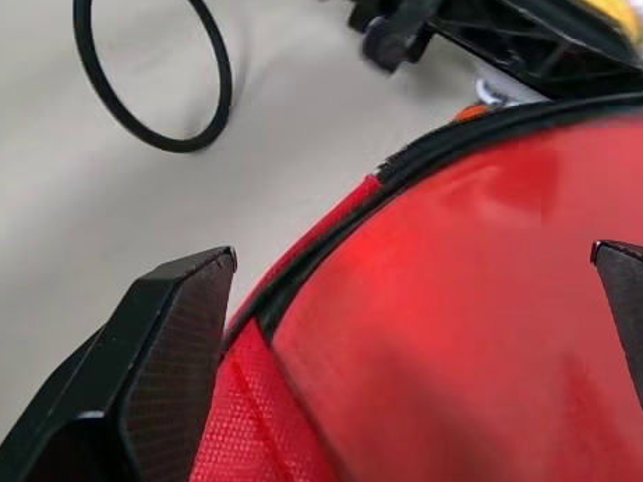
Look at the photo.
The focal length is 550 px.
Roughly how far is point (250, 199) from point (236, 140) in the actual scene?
Around 1.3 in
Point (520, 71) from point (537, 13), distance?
Around 0.8 in
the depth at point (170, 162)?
Around 8.8 in
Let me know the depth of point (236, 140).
Around 8.7 in
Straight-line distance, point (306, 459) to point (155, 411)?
Around 2.6 in
